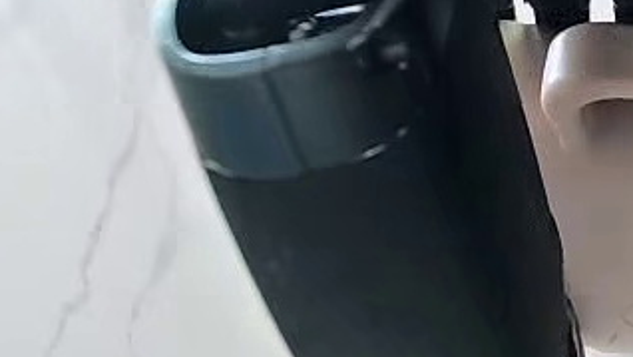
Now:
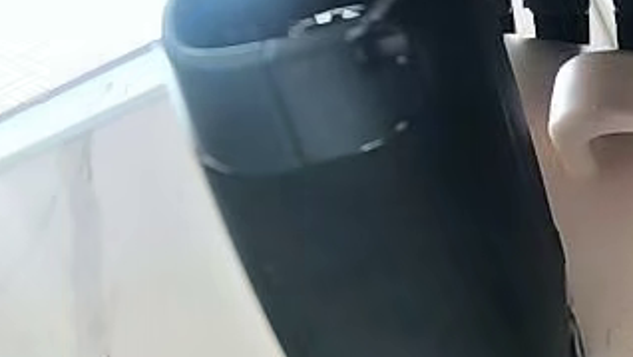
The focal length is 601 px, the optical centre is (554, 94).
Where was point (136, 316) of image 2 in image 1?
hidden
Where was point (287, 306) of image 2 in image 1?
on the gripper
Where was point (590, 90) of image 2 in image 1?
moved
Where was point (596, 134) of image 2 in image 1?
moved
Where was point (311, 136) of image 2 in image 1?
moved
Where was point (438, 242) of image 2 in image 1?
on the gripper
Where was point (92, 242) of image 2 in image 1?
out of view
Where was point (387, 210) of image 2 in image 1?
on the gripper
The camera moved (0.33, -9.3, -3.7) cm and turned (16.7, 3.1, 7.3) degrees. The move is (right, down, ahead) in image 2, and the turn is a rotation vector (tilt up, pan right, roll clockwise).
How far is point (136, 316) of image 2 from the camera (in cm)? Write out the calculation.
Same point in image 1: hidden, so can't triangulate
Depth by eye ≈ 81.1 cm
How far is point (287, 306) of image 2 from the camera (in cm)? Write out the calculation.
Same point in image 1: it moves with the camera, so can't triangulate
Depth by eye ≈ 6.4 cm
